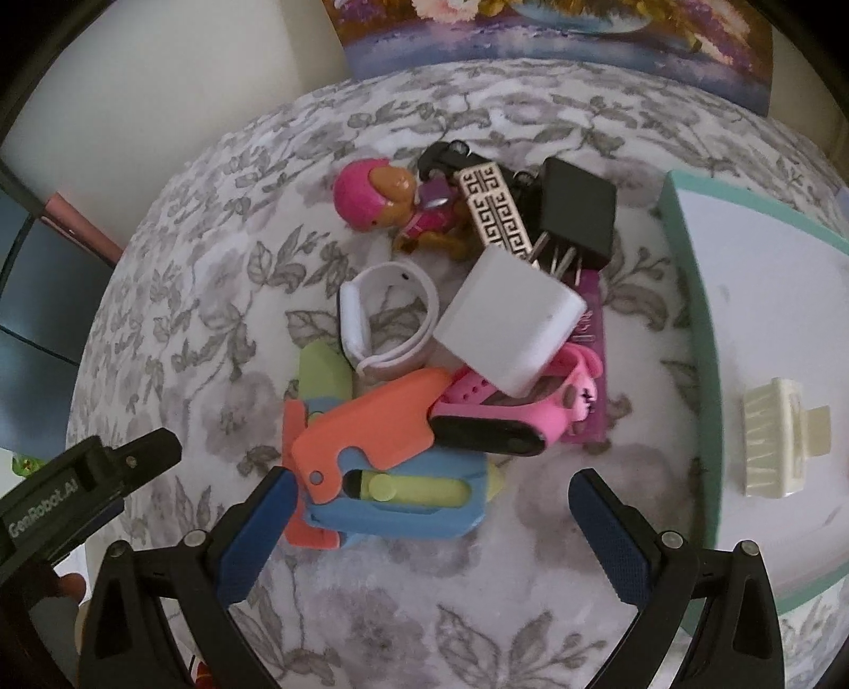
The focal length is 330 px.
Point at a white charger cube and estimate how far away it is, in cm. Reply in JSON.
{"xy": [511, 317], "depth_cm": 10.4}
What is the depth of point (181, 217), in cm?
31.5
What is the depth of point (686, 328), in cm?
12.3
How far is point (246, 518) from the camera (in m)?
0.072
